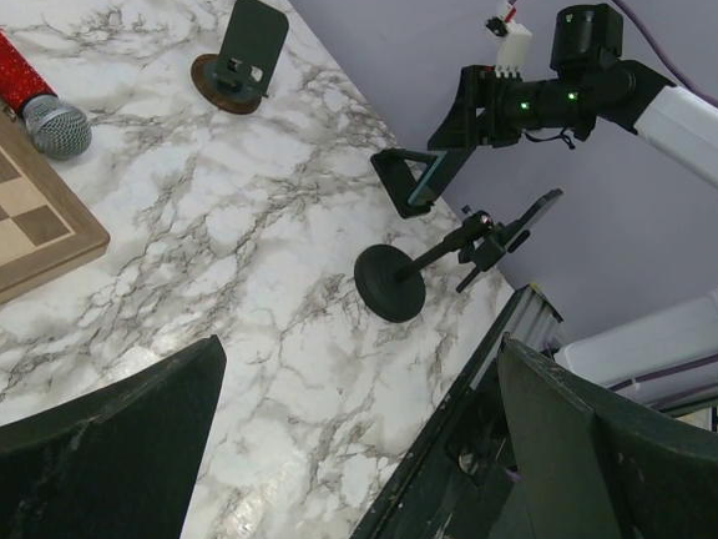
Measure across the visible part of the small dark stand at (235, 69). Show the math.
Actual size ≈ 13.4 cm
Edge pixels: (213, 103), (275, 10)
Size in pixels = √((275 - 213)² + (103 - 10)²) = 112 px
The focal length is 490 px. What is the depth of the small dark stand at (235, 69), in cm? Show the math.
Distance from the camera = focal length · actual size / size in pixels = 490 · 13.4 / 112 = 58.6 cm
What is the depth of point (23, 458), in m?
0.066
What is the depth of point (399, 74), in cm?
81.2
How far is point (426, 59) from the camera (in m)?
0.778
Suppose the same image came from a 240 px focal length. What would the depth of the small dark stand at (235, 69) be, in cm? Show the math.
Distance from the camera = focal length · actual size / size in pixels = 240 · 13.4 / 112 = 28.7 cm
